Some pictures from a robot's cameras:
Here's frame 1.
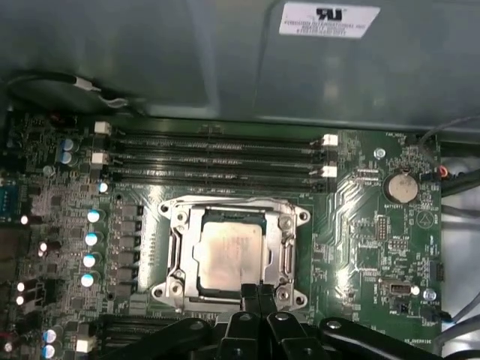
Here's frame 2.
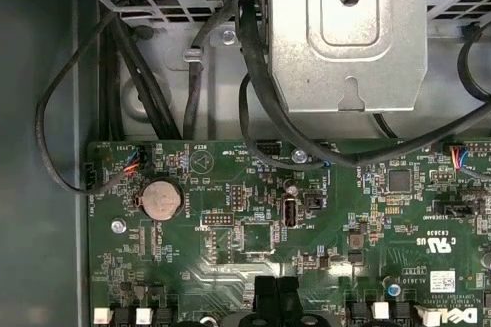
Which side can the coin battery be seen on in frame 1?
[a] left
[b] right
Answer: b
